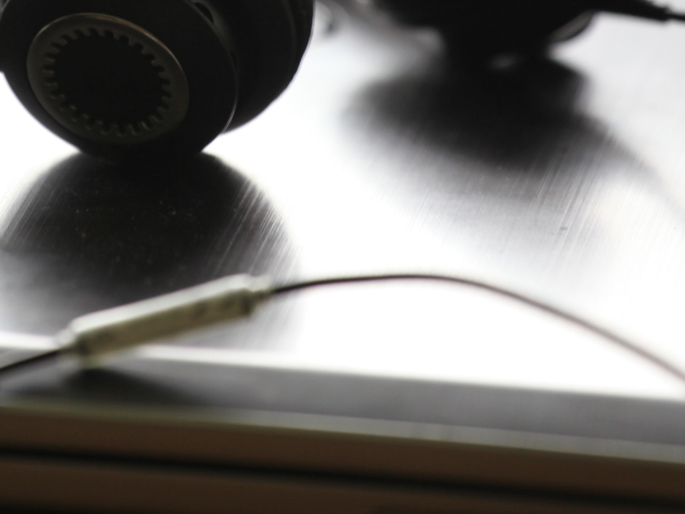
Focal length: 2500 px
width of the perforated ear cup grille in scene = 1.1 inches
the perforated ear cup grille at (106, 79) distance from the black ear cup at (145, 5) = 0.6 inches
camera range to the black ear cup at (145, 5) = 16.7 inches
